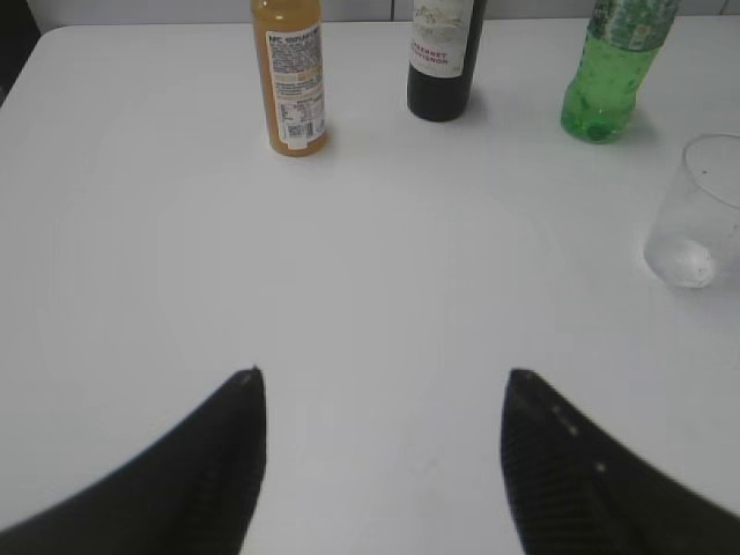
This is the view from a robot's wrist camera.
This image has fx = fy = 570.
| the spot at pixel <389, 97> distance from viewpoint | 57.0 cm |
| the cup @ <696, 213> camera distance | 38.0 cm |
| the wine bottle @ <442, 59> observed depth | 48.9 cm |
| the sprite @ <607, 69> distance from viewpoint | 47.2 cm |
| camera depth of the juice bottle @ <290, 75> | 44.3 cm |
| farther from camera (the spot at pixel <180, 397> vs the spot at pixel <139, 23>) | the spot at pixel <139, 23> |
